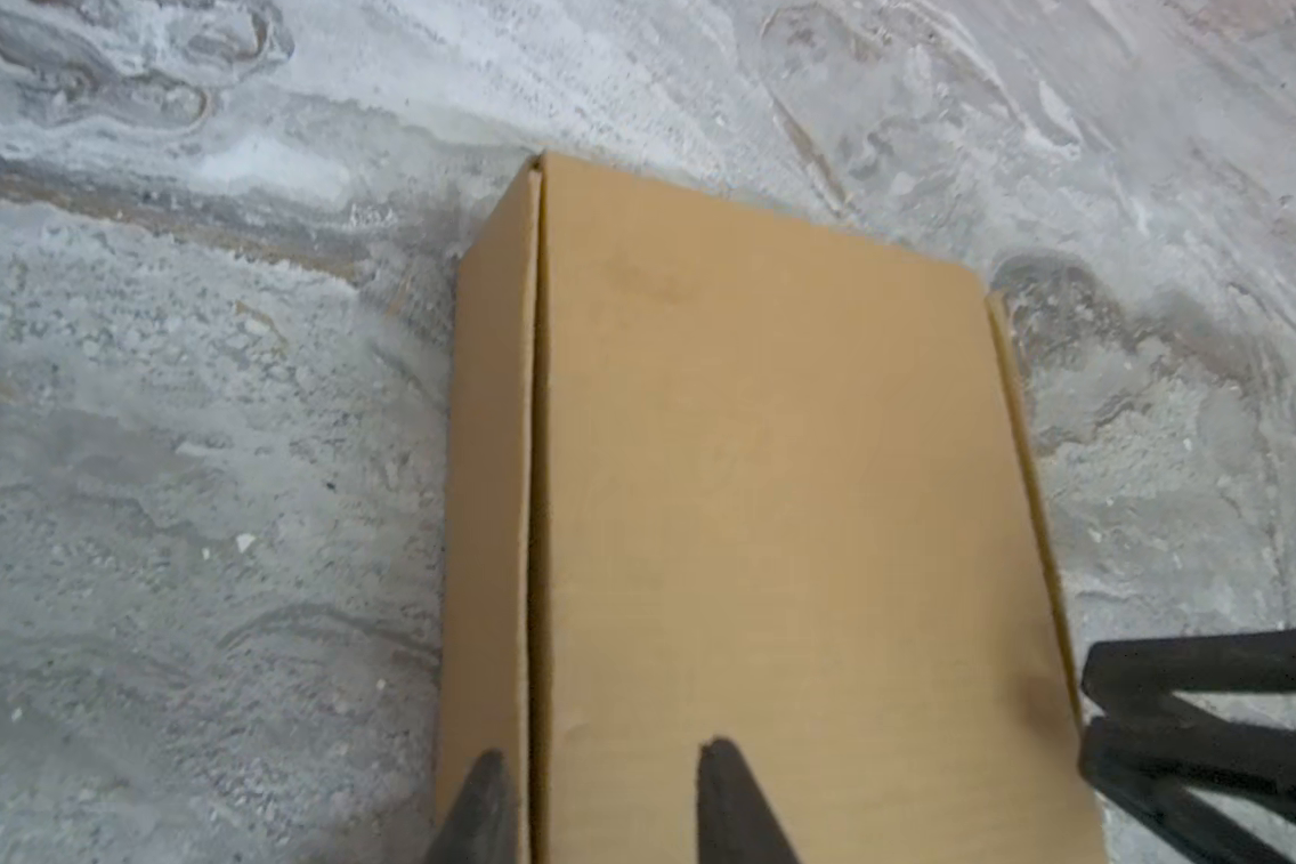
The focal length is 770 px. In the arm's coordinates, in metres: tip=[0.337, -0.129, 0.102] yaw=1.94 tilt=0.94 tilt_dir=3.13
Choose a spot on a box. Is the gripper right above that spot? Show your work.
Box: pixel (745, 543)
Spot straight below the gripper: (426, 732)
Gap right in the image ≈ 0.050 m
Gap up in the image ≈ 0.034 m
Image right, in the arm's axes = (cos(yaw), sin(yaw)) = (cos(1.94), sin(1.94)) = (-0.361, 0.933)
Image up, in the arm's axes = (-sin(yaw), cos(yaw)) = (-0.933, -0.361)
Move = gap right × image right + gap up × image up = 0.050 × (-0.361, 0.933) + 0.034 × (-0.933, -0.361) = (-0.050, 0.034) m
Target = tip + move = (0.337, -0.129) + (-0.050, 0.034) = (0.287, -0.095) m
Distance to move = √((-0.050)² + 0.034²) = 0.060 m
Lined up (within 0.02 m)? 0.060 ≥ 0.02, so no
